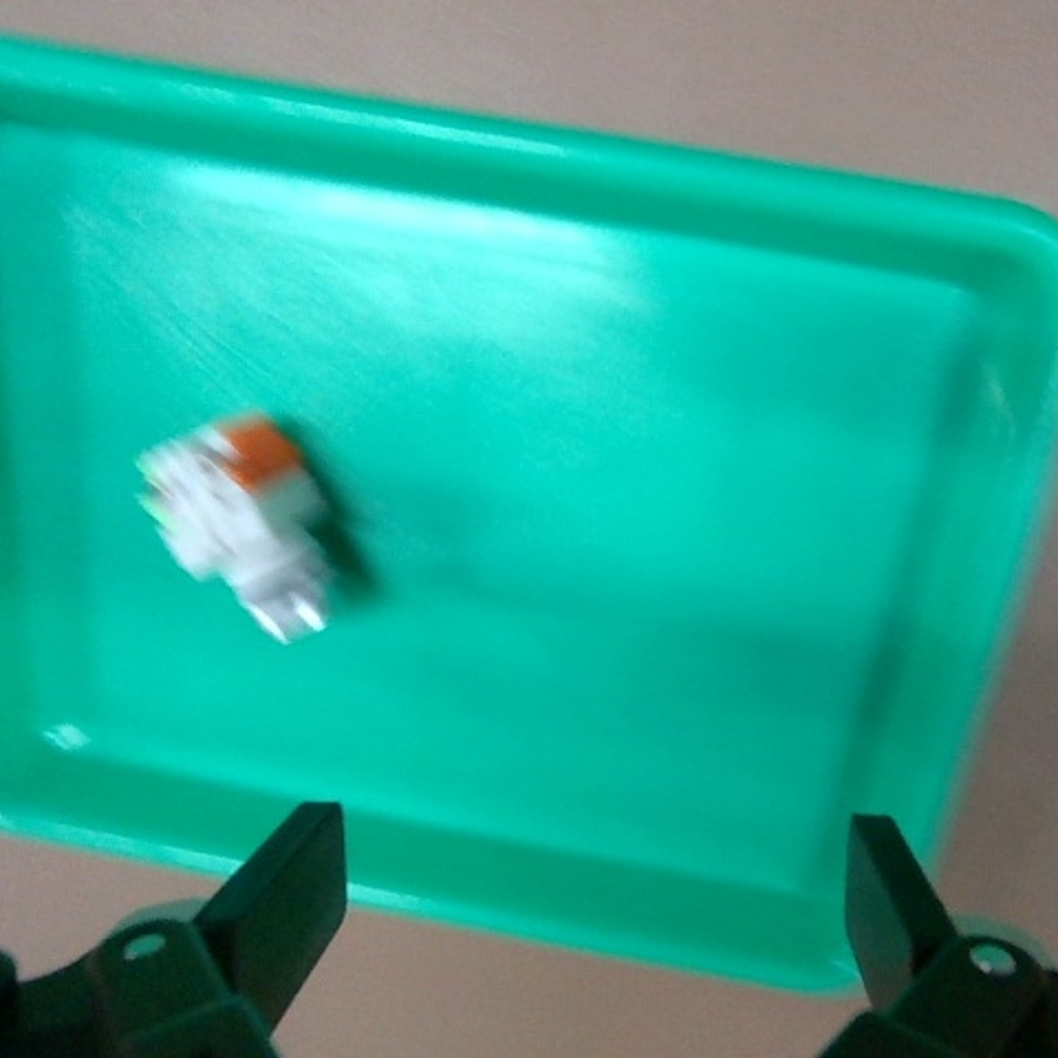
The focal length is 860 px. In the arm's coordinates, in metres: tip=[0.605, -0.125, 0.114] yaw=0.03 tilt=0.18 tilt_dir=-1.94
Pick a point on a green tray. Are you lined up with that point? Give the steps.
Green tray: at (684, 435)
Going straight down, the gripper lands at: (644, 636)
Gap right in the image: about 0.014 m
Gap up in the image: about 0.067 m
Image right, in the arm's axes = (cos(yaw), sin(yaw)) = (cos(0.03), sin(0.03)) = (1.000, 0.030)
Image up, in the arm's axes = (-sin(yaw), cos(yaw)) = (-0.030, 1.000)
Move = gap right * image right + gap up * image up = 0.014 * (1.000, 0.030) + 0.067 * (-0.030, 1.000) = (0.012, 0.067) m
Target = tip + move = (0.605, -0.125) + (0.012, 0.067) = (0.617, -0.058) m
Distance to move = sqrt(0.012^2 + 0.067^2) = 0.068 m
Lined up (within 0.02 m)? 0.068 >= 0.02, so no
